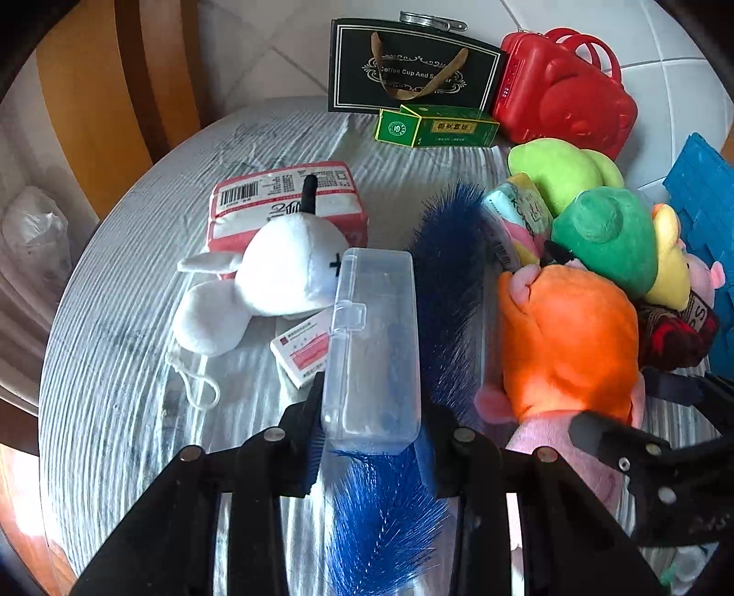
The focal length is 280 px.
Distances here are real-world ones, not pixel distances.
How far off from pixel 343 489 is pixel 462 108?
1.693ft

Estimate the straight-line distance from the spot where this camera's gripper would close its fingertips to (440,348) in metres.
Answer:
0.09

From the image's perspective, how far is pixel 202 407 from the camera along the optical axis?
0.559ft

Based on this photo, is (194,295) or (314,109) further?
(314,109)

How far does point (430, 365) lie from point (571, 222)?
0.17 m

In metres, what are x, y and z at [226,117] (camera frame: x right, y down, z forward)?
(-0.264, -0.358, 0.398)

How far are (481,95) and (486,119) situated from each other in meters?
0.07

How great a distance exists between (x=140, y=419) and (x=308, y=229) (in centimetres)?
19.7

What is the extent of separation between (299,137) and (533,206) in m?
0.32

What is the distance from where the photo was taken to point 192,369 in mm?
183

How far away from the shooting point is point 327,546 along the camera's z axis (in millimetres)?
133

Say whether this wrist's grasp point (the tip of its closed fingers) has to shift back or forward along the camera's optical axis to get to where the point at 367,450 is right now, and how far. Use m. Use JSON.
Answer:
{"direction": "back", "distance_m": 0.028}

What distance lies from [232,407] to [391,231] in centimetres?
20.5

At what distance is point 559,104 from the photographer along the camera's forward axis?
0.966 ft

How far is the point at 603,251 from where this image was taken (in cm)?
16.1

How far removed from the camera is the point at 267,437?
3.00 inches

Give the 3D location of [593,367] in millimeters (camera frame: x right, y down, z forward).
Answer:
(141, 38, 130)

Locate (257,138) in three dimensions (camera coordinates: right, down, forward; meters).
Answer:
(-0.163, -0.252, 0.348)

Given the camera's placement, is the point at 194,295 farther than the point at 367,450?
Yes

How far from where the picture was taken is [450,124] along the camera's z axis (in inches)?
13.22

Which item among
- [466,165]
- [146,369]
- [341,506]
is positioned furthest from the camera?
[466,165]

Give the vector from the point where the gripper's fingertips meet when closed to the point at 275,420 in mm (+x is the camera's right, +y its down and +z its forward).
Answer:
(-61, 42, 43)

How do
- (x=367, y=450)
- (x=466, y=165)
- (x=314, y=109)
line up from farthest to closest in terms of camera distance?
(x=314, y=109)
(x=466, y=165)
(x=367, y=450)

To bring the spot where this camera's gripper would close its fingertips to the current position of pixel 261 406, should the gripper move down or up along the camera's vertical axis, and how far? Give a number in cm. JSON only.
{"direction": "down", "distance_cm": 3.4}

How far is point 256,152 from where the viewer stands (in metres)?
0.33

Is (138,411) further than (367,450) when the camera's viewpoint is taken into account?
Yes

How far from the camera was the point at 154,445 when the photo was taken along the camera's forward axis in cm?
14.9
